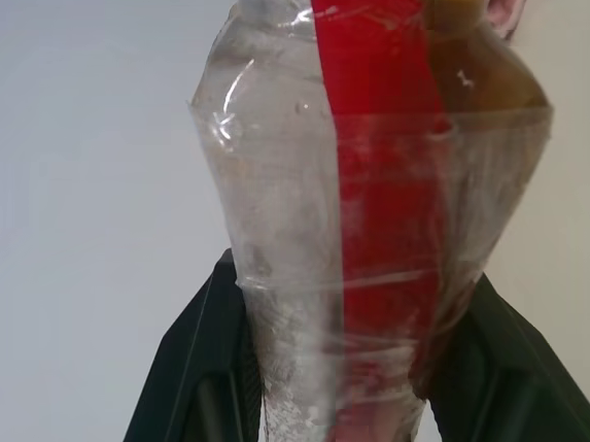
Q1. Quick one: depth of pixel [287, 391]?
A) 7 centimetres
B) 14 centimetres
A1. A)

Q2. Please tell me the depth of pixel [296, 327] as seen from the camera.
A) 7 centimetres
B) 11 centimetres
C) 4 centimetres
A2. A)

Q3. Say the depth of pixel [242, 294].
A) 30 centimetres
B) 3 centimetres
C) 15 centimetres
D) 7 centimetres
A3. D)

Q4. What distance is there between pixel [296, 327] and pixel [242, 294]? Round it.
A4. 1 centimetre

